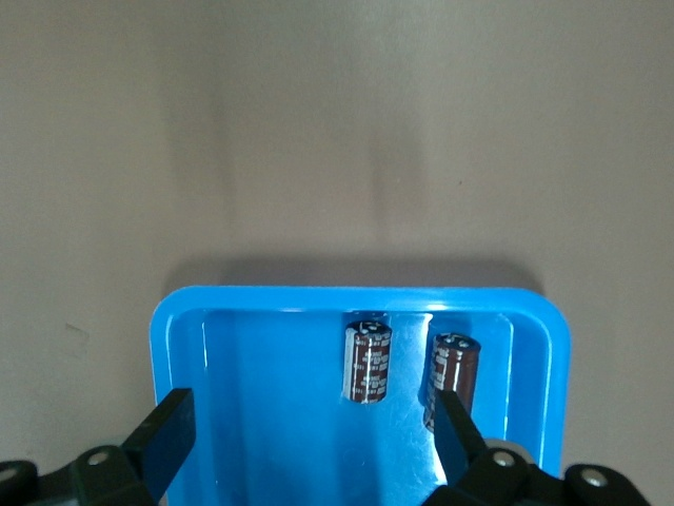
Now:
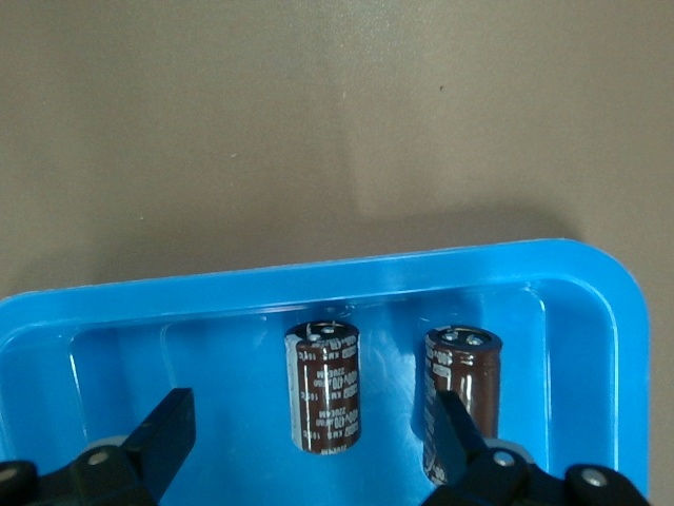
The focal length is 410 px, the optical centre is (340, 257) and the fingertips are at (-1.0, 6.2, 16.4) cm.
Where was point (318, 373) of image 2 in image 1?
[365, 353]
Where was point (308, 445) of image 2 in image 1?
[353, 396]
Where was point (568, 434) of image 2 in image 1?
[518, 409]
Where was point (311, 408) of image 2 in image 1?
[358, 374]
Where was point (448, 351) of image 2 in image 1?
[446, 348]
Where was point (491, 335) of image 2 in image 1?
[474, 341]
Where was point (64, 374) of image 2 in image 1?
[199, 336]
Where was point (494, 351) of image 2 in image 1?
[475, 352]
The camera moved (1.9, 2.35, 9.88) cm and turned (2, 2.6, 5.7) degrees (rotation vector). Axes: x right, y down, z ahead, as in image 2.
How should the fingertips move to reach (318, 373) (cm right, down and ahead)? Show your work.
Match in image 1: (365, 353)
Lens distortion: small
Corrected for the turn = (365, 353) rotated by (-2, -2.6, -5.7) degrees = (357, 366)
Shift in x = 357 − 318 = 39 px
Pixels from centre = 357 − 340 = 17 px
Depth = (focal length × move right − pixels from centre × move ahead) ÷ shift = (410 × 1.9 − 17 × 9.88) ÷ 39 = (779 − 167.96) ÷ 39 = 611.04 ÷ 39 = 15.7 cm
Right of the camera = (x − centre x) × depth ÷ focal length = (318 − 340) × 15.7 ÷ 410 = -0.8 cm
Down from the camera = (y − centre y) × depth ÷ focal length = (373 − 257) × 15.7 ÷ 410 = 4.4 cm
Offset = (right, down, depth) − fingertips = (-0.8, 4.4, 15.7) − (-1.0, 6.2, 16.4) = (0.2, -1.8, -0.7) cm
Would the fingertips close on that exact spot? no
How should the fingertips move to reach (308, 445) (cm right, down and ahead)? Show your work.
Match in image 1: (353, 396)
Lens distortion: small
Corrected for the turn = (353, 396) rotated by (-2, -2.6, -5.7) degrees = (349, 411)
Shift in x = 349 − 308 = 41 px
Pixels from centre = 349 − 340 = 9 px
Depth = (focal length × move right − pixels from centre × move ahead) ÷ shift = (410 × 1.9 − 9 × 9.88) ÷ 41 = (779 − 88.92) ÷ 41 = 690.08 ÷ 41 = 16.8 cm
Right of the camera = (x − centre x) × depth ÷ focal length = (308 − 340) × 16.8 ÷ 410 = -1.3 cm
Down from the camera = (y − centre y) × depth ÷ focal length = (445 − 257) × 16.8 ÷ 410 = 7.7 cm
Offset = (right, down, depth) − fingertips = (-1.3, 7.7, 16.8) − (-1.0, 6.2, 16.4) = (-0.3, 1.5, 0.4) cm
Would the fingertips close on that exact spot? maybe
